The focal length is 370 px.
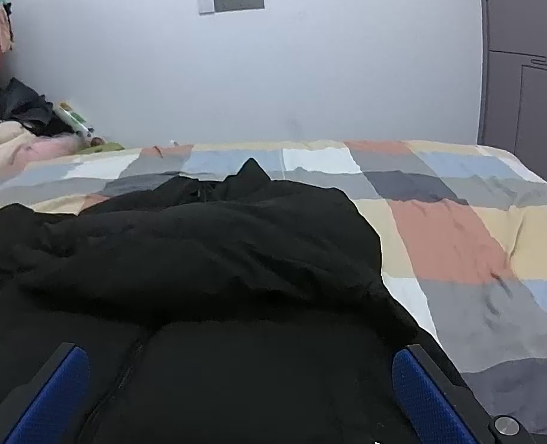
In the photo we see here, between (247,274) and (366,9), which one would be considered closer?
(247,274)

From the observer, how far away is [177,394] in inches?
9.88

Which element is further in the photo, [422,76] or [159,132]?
[159,132]

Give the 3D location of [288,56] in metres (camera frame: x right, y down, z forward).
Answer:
(0.090, -0.860, 1.751)

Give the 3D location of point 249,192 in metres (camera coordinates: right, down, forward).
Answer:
(-0.038, -0.048, 0.584)

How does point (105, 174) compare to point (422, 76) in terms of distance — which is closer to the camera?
point (105, 174)

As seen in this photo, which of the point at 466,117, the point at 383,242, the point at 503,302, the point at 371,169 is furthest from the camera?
the point at 466,117

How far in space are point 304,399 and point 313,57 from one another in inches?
70.99

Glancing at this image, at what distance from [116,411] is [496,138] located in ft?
6.684

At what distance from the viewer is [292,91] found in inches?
72.20

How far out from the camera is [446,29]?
1610mm

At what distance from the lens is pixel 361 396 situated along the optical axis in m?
0.260

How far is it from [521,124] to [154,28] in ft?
6.300

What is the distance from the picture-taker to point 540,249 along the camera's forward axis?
48.2 centimetres

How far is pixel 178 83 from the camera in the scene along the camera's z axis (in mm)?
1825

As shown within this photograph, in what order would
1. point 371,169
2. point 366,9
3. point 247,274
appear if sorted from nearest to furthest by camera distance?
1. point 247,274
2. point 371,169
3. point 366,9

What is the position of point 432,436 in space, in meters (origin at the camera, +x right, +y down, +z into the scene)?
(0.044, 0.055, 0.077)

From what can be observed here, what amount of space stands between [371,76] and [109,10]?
1.470 m

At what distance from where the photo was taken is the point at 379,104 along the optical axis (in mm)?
1839

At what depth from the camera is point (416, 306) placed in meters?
0.396

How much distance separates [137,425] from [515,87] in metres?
1.931

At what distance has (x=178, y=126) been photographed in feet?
6.331

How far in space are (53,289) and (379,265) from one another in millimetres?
365
